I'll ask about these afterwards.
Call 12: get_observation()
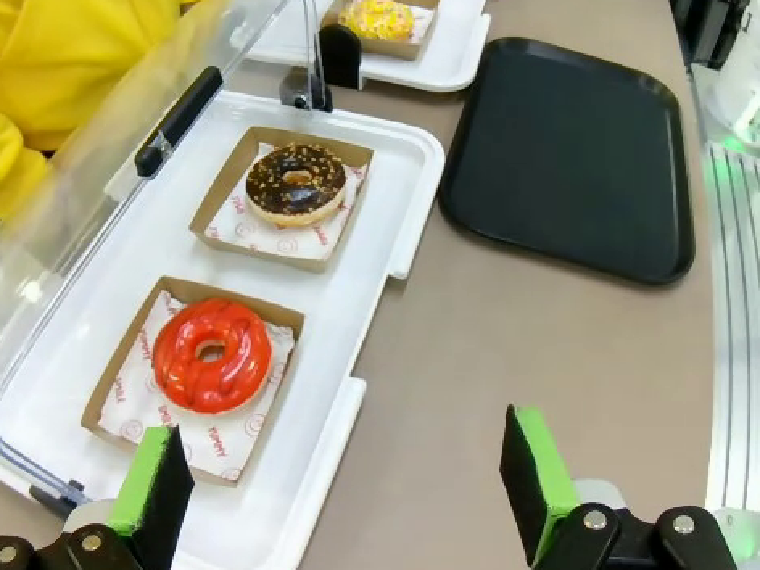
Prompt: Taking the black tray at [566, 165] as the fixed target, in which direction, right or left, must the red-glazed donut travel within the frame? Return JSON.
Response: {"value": "right"}

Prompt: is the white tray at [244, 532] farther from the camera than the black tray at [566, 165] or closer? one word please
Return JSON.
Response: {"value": "closer"}

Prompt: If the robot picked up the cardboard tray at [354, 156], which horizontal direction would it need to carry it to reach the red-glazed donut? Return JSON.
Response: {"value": "left"}

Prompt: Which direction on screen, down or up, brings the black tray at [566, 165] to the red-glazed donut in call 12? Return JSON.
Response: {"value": "down"}

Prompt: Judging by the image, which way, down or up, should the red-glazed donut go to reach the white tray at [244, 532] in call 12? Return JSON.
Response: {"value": "down"}

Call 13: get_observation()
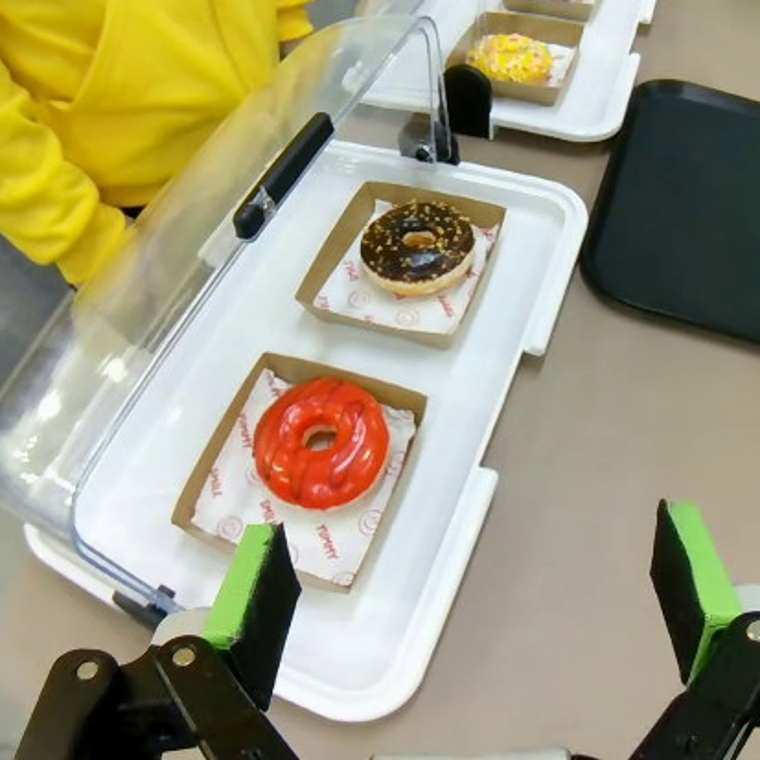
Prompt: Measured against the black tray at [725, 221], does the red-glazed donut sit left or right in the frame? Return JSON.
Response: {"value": "left"}

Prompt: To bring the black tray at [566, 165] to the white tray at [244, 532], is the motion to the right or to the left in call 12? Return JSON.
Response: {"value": "left"}

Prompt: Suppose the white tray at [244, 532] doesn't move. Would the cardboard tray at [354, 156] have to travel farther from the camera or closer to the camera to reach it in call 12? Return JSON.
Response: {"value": "closer"}

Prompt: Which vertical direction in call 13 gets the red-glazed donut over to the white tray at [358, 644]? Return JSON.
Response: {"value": "down"}

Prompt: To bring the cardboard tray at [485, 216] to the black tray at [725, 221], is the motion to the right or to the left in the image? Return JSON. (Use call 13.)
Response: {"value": "right"}

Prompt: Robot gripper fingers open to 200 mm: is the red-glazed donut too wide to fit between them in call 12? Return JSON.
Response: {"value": false}

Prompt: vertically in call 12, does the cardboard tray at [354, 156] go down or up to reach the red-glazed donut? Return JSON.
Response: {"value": "down"}

